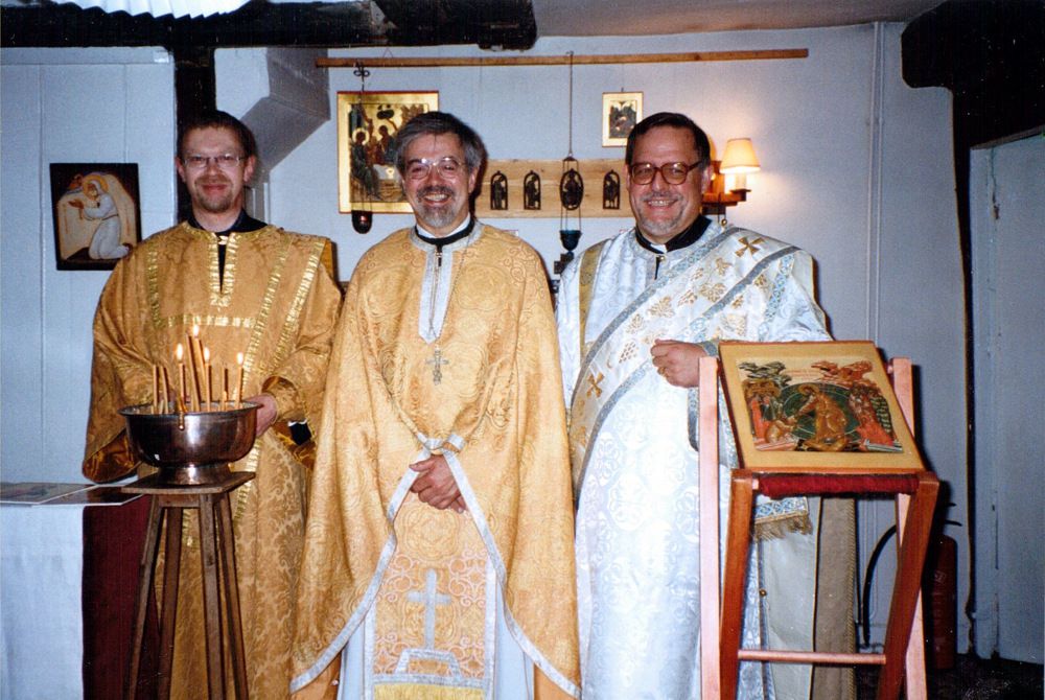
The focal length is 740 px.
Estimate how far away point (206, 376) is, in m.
2.123
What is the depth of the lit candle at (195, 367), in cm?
207.4
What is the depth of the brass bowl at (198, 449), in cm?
198.4
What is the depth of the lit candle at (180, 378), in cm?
203.1
